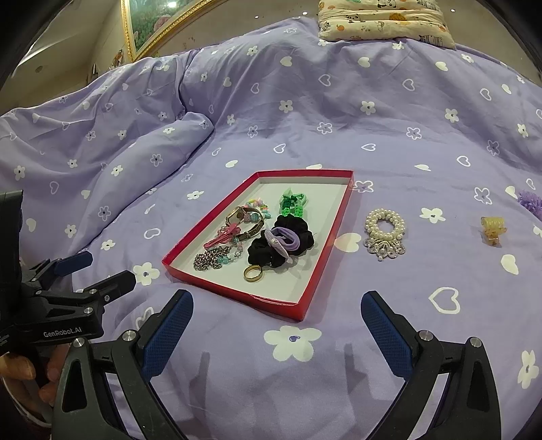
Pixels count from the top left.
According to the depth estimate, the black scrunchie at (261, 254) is 9.4 inches from the camera.
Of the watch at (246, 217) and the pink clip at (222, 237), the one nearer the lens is the pink clip.
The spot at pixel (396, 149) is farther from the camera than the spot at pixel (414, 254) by 7.4 inches.
